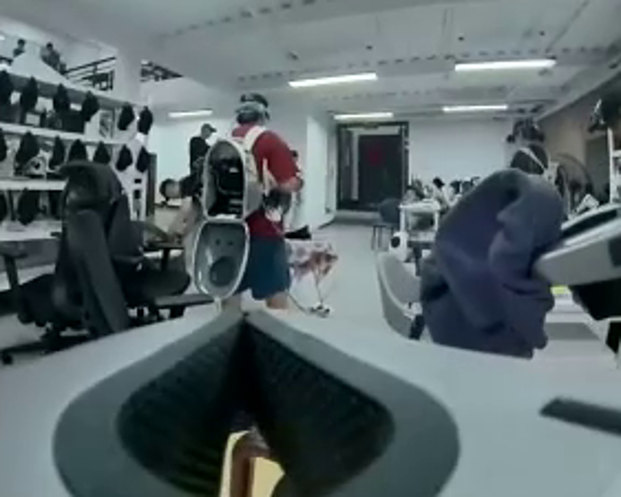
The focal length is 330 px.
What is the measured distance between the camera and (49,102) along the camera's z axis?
2031 millimetres

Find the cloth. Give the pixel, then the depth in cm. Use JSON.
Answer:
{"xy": [487, 263], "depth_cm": 24.7}

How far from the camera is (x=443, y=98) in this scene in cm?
496.1

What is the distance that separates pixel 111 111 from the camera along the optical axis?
2.613m

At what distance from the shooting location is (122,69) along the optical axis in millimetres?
3065

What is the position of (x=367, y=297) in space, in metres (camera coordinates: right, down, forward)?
(0.581, 0.498, 3.549)

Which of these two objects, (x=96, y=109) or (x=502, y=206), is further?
(x=96, y=109)

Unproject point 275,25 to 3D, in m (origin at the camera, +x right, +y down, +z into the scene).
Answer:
(-0.293, -2.268, 2.906)

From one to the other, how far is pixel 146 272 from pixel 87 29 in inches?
111.31

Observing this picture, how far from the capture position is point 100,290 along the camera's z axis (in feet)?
2.587

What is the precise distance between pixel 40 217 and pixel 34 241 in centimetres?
20.2

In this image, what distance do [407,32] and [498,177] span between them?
4167 millimetres

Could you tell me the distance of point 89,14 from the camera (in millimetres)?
2454

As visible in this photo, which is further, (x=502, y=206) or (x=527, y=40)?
(x=527, y=40)

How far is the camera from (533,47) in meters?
3.697

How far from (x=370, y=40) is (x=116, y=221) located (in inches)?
143.22

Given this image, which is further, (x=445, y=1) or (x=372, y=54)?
(x=372, y=54)

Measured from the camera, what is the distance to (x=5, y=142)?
63.67 inches
